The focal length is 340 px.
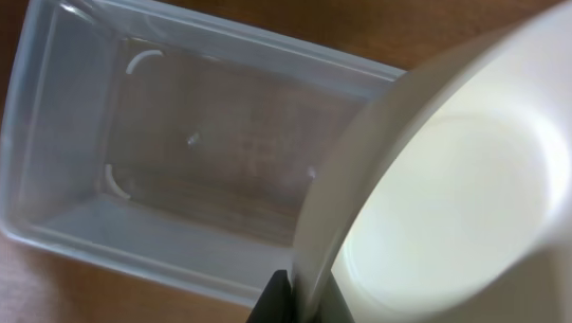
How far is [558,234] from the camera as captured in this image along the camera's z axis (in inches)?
5.04

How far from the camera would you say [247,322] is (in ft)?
0.215

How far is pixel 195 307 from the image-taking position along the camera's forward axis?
349mm

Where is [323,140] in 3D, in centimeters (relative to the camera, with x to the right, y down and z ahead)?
(3.5, -2.0, 32.7)

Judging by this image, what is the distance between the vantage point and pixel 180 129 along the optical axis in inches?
13.01

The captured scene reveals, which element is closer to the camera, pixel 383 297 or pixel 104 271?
pixel 383 297

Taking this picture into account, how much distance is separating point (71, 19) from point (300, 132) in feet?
0.663

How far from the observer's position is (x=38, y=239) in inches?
9.60

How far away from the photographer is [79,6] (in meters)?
0.246

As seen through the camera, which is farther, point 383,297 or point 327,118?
point 327,118

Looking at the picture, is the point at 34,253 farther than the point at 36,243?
Yes

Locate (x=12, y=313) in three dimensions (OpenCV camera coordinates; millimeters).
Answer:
(-281, 157, 354)

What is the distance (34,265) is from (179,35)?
27.4 centimetres

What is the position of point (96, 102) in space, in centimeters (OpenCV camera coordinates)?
(-17.4, -5.5, 31.7)

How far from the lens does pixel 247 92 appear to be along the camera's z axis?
0.325 metres

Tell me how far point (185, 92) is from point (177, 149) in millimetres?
55

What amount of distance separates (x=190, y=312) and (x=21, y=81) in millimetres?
252

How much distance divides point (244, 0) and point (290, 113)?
4.42 inches

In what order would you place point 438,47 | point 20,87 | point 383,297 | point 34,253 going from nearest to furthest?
1. point 383,297
2. point 20,87
3. point 438,47
4. point 34,253

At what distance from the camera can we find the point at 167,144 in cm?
33.2

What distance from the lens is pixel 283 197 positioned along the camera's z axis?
33.4 cm

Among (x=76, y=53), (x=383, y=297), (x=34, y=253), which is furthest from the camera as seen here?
(x=34, y=253)

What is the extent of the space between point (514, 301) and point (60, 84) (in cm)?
31.3
